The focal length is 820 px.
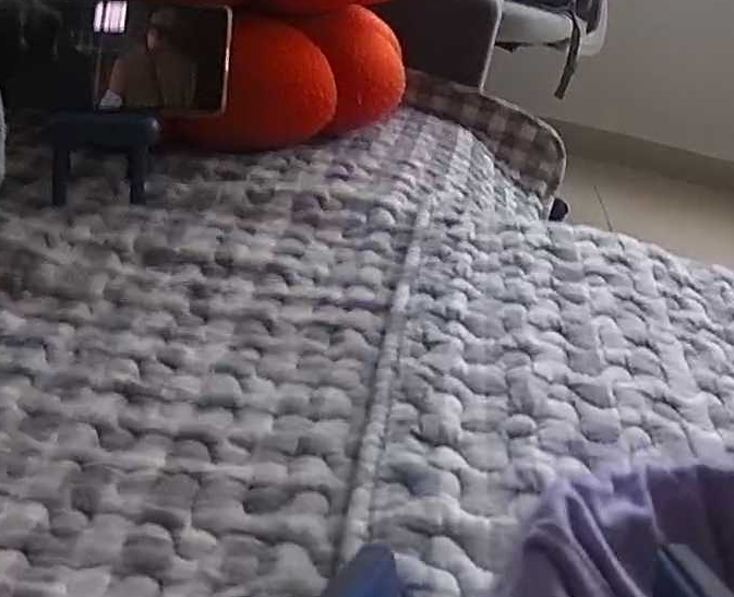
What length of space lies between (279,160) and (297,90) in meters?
0.055

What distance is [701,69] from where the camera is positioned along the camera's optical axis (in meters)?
2.202

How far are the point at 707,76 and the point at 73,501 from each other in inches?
92.32

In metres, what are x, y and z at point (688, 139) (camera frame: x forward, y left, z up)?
(2.295, -0.949, 0.496)

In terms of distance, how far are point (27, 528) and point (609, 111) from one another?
7.534ft

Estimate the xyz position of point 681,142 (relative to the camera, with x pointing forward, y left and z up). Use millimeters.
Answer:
(2303, -927, 485)

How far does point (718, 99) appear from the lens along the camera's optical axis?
2.229 meters

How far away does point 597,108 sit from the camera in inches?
90.75

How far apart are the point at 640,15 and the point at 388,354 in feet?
7.059

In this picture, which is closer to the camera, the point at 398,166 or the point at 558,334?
the point at 558,334

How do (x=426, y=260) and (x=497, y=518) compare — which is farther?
(x=426, y=260)

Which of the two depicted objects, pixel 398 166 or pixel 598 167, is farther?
pixel 598 167

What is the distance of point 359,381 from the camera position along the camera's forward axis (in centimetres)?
35.0

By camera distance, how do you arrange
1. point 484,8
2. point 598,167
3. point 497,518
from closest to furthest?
1. point 497,518
2. point 484,8
3. point 598,167

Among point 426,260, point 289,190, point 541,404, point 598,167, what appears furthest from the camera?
point 598,167

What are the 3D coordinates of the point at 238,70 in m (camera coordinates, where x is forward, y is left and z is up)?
(0.584, 0.099, 0.167)

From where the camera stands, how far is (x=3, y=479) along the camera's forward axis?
0.275 meters

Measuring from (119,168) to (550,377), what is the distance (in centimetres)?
36.0

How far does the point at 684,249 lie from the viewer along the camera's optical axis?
1.776 meters

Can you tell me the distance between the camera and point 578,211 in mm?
1885

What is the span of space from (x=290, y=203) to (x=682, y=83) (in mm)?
2048

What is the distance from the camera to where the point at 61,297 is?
1.309 ft

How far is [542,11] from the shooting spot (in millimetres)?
1536
